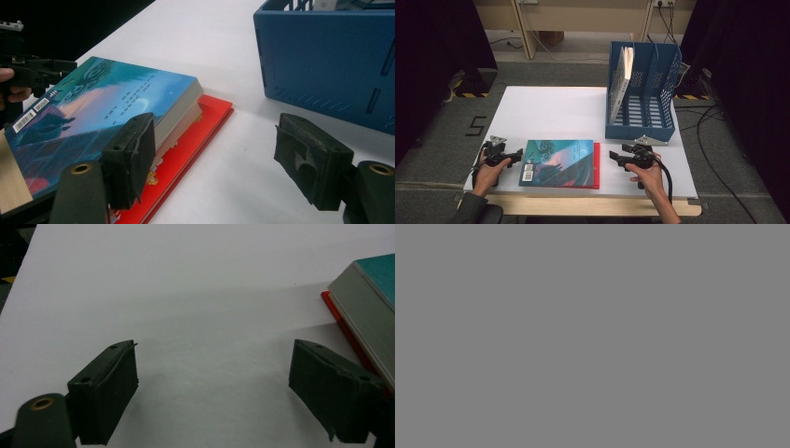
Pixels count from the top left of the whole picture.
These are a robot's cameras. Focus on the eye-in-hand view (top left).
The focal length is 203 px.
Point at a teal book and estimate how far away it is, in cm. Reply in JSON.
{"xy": [106, 104], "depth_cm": 22.4}
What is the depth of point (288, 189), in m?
0.147
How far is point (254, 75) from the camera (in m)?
0.239
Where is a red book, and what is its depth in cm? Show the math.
Location: (205, 122)
Endpoints: (163, 156), (186, 172)
Size in pixels = √((186 − 163)² + (172 − 156)²) = 28 px
True size ≈ 2.7 cm
Depth = focal length × true size / size in pixels = 203 × 2.7 / 28 = 19.6 cm
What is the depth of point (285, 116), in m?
0.092
